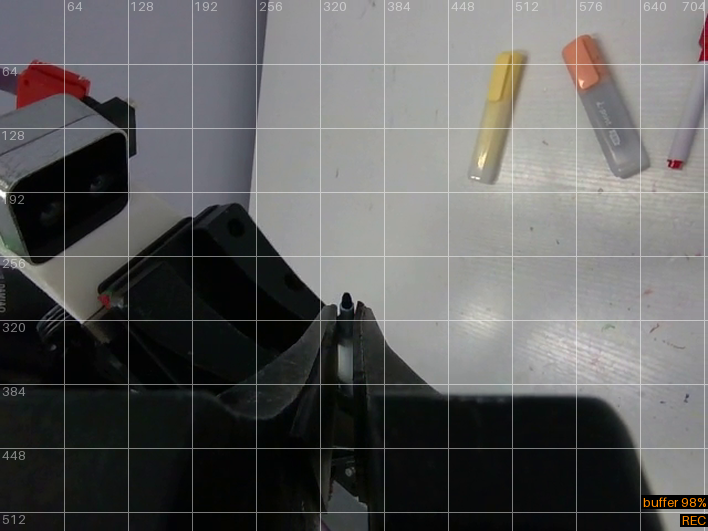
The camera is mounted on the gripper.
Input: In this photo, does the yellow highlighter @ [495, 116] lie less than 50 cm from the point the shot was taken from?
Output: Yes
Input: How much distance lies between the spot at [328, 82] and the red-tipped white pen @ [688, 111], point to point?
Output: 41.8 cm
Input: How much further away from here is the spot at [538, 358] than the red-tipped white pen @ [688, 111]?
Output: 8.5 cm
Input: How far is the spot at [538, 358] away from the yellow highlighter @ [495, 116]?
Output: 22.5 cm
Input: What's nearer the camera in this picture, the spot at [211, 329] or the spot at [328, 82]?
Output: The spot at [211, 329]
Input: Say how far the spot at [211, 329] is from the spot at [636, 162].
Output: 32.6 cm
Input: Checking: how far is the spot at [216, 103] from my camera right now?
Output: 71.0 cm
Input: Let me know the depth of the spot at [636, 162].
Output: 32.5 cm
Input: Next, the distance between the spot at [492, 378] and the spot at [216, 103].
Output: 59.9 cm
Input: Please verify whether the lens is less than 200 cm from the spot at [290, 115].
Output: Yes
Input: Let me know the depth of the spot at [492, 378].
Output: 42.2 cm
